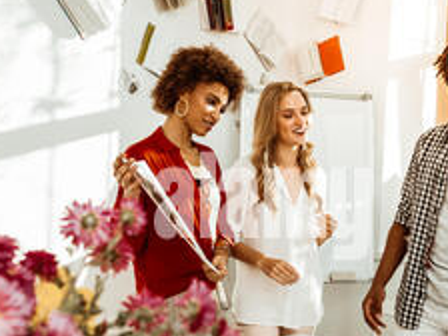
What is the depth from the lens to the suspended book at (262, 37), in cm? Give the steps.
Opposite edges: (250, 18), (280, 65)
Physical size across the line of sight ≈ 28.5 cm
Apparent size = √((280 − 250)² + (65 − 18)²) = 56 px
Focal length ≈ 600 px
Distance from the camera = focal length × physical size / apparent size = 600 × 28.5 / 56 = 305.4 cm
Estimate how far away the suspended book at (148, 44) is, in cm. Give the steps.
Opposite edges: (157, 28), (135, 62)
Physical size across the line of sight ≈ 17.6 cm
Apparent size = √((157 − 135)² + (62 − 28)²) = 40 px
Distance from the camera = focal length × physical size / apparent size = 600 × 17.6 / 40 = 264.0 cm
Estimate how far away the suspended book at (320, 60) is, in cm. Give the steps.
Opposite edges: (297, 68), (344, 52)
Physical size across the line of sight ≈ 26.8 cm
Apparent size = √((344 − 297)² + (68 − 52)²) = 50 px
Distance from the camera = focal length × physical size / apparent size = 600 × 26.8 / 50 = 321.6 cm
